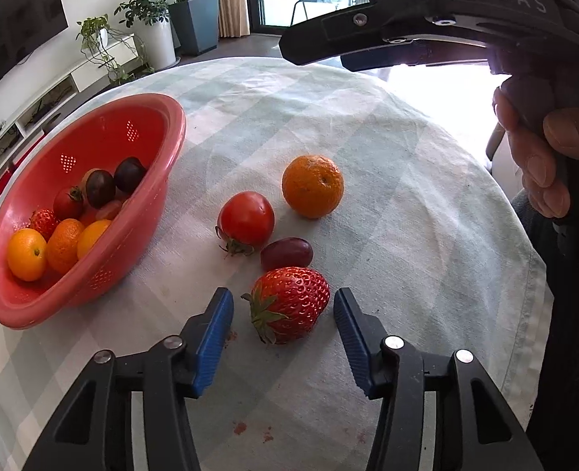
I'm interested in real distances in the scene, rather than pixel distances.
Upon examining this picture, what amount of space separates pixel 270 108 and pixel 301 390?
255 mm

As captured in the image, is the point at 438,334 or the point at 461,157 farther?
the point at 461,157

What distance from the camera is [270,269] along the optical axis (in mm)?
135

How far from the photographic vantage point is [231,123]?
0.230 meters

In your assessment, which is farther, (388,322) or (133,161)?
(133,161)

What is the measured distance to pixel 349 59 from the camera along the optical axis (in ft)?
0.412

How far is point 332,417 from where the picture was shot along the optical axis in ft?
0.332

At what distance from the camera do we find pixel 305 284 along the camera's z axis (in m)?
0.113

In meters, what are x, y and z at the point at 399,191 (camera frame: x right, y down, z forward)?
(0.085, -0.034, 0.178)

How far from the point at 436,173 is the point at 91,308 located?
289 millimetres

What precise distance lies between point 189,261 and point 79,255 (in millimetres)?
75

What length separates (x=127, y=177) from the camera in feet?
0.527

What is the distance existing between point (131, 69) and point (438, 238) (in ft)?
7.053

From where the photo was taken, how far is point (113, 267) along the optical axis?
0.109m

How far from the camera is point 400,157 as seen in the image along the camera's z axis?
0.197 metres

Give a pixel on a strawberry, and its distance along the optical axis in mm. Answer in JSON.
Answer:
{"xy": [290, 301], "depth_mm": 105}

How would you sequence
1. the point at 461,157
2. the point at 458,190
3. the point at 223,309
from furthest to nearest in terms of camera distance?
the point at 461,157
the point at 458,190
the point at 223,309

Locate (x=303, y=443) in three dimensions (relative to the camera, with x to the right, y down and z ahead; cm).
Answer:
(0.8, 10.5, 9.4)
